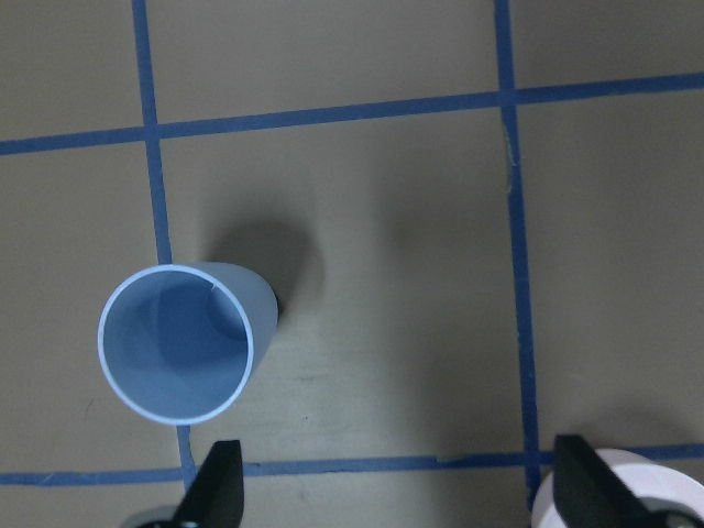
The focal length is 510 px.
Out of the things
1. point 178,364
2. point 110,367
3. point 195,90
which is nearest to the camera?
point 110,367

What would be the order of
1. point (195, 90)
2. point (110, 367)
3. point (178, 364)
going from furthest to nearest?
point (195, 90)
point (178, 364)
point (110, 367)

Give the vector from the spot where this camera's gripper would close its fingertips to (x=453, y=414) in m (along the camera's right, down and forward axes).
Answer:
(0.050, 0.036, 0.161)

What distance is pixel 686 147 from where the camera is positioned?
29.6 cm

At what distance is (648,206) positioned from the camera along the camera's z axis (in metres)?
0.30

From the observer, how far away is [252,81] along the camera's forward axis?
1.022 ft

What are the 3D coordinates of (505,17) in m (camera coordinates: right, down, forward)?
(0.088, -0.146, 0.299)

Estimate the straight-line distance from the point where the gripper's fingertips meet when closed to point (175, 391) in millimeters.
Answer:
157

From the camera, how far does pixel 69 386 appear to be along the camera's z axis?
33.9cm

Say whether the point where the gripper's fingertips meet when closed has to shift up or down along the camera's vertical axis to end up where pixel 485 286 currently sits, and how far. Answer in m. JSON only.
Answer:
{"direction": "up", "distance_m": 0.045}

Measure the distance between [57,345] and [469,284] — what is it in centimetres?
27.1

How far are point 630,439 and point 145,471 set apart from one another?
0.31 metres

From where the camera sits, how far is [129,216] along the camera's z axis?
1.063ft

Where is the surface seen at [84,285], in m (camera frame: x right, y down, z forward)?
(-0.176, 0.013, 0.331)

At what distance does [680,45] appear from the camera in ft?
0.96

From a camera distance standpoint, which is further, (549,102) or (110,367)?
(549,102)

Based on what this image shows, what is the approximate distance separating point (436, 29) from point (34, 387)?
0.35m

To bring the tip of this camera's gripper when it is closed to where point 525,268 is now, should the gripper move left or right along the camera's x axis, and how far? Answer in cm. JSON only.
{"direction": "right", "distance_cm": 9.2}

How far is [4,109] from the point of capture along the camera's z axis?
325 mm

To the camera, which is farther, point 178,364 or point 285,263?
point 285,263

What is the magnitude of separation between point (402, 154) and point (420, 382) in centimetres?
14.2

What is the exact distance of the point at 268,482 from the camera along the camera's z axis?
33.6 cm

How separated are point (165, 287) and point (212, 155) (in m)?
0.09

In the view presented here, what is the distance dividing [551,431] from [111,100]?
344mm

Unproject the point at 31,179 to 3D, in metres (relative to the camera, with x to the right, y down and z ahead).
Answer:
(-0.208, -0.055, 0.327)

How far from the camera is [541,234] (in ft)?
1.01

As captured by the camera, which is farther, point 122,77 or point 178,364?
point 122,77
